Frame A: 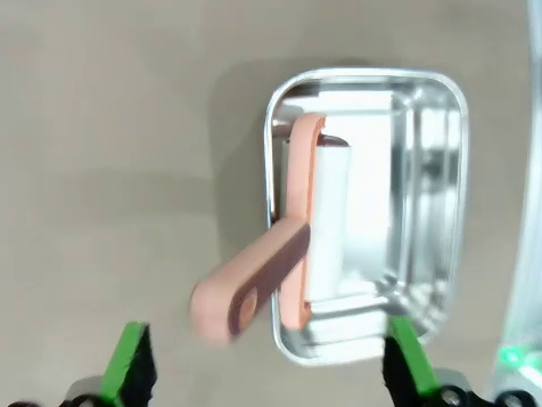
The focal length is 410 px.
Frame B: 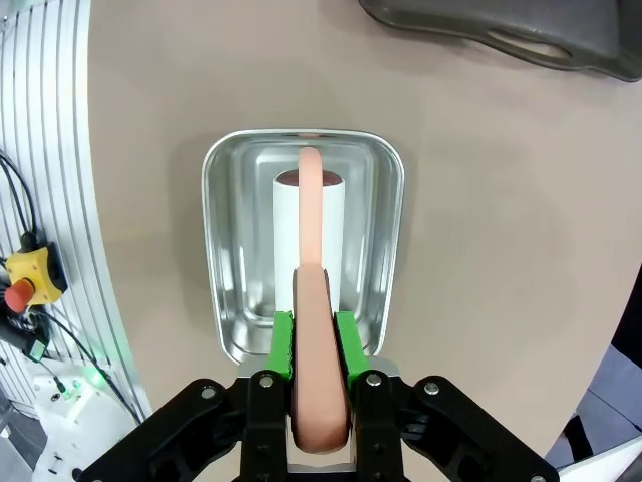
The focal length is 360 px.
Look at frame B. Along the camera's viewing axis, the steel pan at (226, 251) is 0.272 meters out.
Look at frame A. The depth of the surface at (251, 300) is 0.151 meters.
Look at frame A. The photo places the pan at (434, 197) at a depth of 0.277 meters.
